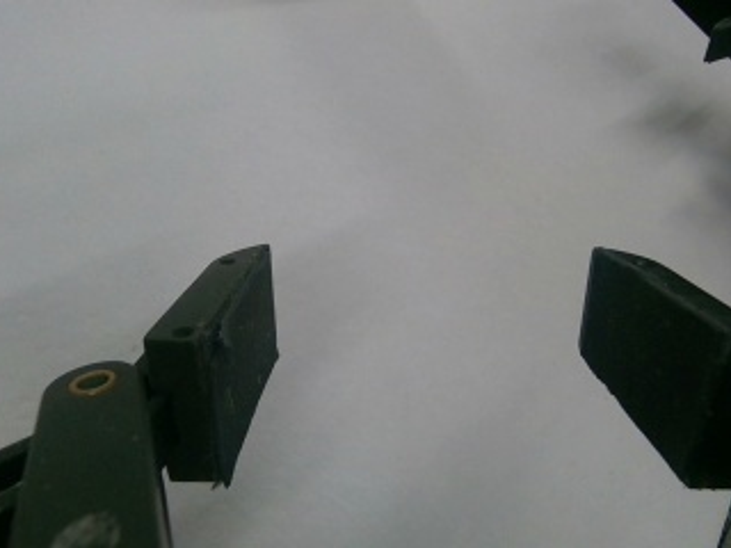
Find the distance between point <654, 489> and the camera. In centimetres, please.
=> 19.0
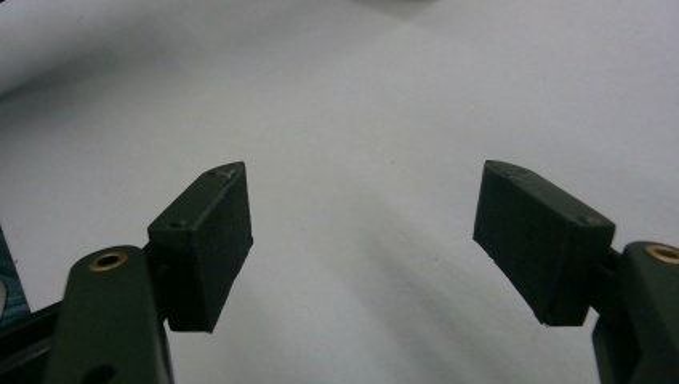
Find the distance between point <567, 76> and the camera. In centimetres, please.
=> 19.9
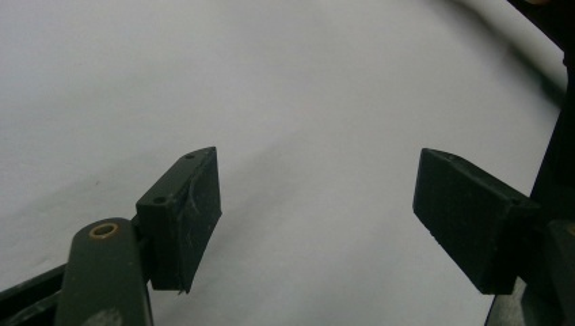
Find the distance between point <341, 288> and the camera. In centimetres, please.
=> 14.6
